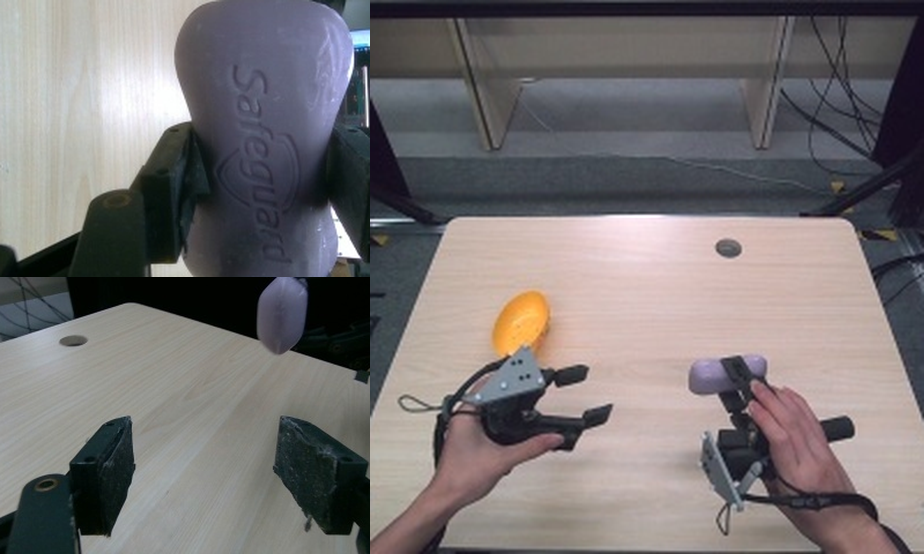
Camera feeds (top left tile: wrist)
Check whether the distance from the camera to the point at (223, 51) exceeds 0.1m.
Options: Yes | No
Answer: No
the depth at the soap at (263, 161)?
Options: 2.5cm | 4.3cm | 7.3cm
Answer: 7.3cm
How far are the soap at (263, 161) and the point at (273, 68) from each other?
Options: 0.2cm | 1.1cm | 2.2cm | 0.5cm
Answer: 2.2cm
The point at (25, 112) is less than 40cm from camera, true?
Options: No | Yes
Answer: Yes
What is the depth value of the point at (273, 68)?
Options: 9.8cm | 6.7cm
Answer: 6.7cm
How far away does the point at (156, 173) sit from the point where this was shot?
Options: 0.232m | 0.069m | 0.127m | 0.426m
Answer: 0.069m
